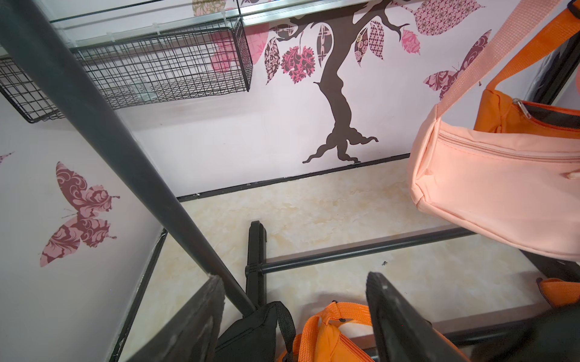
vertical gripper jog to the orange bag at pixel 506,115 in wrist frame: 3cm up.
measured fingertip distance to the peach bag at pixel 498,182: 28cm.
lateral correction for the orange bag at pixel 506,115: 29cm right.
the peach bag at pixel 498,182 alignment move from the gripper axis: 24cm right; 3cm down.
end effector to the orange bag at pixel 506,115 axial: 22cm.
